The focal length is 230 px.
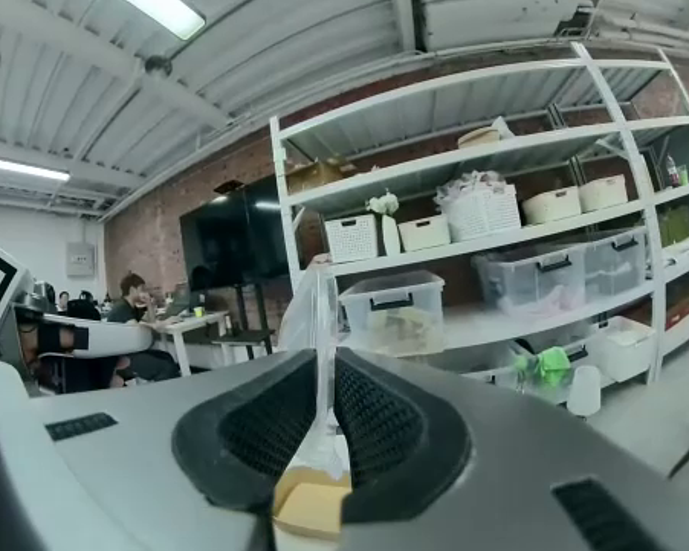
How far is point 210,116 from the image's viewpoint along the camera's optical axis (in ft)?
5.734

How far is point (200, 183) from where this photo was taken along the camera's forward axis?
220.7cm

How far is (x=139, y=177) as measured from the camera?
260.0 centimetres

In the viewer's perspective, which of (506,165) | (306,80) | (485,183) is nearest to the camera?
(485,183)

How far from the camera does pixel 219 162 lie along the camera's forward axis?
2115mm

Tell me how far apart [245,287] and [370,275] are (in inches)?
45.60

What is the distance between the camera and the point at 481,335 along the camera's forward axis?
101.8cm

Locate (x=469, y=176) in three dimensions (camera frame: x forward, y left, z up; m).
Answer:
(1.009, -0.627, 0.469)

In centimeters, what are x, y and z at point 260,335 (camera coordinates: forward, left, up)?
(159.9, 59.2, -43.8)

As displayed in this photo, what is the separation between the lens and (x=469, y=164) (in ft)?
3.382

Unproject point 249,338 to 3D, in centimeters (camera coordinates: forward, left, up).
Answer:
(157.5, 66.4, -46.0)

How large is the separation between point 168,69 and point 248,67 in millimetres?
816

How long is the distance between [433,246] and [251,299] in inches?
65.02

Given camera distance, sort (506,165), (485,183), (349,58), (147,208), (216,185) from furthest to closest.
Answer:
(147,208) → (216,185) → (349,58) → (506,165) → (485,183)

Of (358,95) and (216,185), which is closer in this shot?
(358,95)

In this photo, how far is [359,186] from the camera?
1.118 metres

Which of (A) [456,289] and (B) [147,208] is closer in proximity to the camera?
(A) [456,289]

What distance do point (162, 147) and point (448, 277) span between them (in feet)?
11.634

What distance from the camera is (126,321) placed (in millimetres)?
1396

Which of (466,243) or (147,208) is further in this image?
(147,208)

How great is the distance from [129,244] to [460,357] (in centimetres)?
434.0

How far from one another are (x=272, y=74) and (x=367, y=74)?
2.993 feet

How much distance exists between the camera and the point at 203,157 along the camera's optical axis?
2164 millimetres
